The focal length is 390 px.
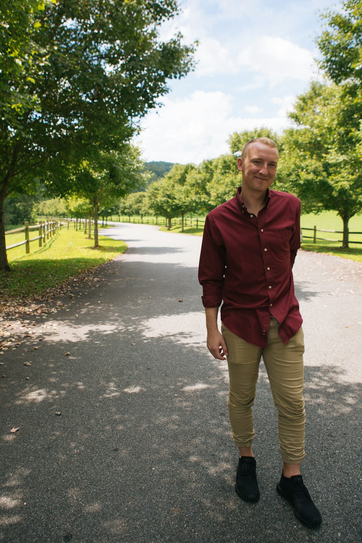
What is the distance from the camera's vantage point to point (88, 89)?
10.1m

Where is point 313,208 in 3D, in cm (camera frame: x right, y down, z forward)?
(791, -378, 2323)

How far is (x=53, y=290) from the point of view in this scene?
32.4 feet

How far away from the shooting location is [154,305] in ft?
27.7

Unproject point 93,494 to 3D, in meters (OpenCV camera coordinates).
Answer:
(-0.58, 1.48, 2.58)

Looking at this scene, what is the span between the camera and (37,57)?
361 inches

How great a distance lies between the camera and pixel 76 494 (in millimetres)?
2584

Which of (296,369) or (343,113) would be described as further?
(343,113)

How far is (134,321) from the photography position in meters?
7.10

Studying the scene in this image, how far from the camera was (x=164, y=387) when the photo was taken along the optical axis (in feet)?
14.0

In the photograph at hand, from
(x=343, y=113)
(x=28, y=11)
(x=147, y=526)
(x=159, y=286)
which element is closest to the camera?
(x=147, y=526)

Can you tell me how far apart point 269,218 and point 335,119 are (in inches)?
704

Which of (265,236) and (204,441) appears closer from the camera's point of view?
(265,236)

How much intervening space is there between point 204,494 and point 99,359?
9.33 feet

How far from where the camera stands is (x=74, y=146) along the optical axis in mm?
11797

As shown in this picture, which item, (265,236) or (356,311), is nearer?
(265,236)

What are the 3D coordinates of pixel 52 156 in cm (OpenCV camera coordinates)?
(-413, -369, 1248)

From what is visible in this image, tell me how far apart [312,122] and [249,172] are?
22.6 m

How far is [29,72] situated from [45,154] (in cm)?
315

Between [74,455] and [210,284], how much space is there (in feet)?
5.78

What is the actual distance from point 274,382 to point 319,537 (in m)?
0.87

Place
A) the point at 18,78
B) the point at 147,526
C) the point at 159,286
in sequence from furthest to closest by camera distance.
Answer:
the point at 159,286
the point at 18,78
the point at 147,526

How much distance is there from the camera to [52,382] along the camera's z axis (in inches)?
173
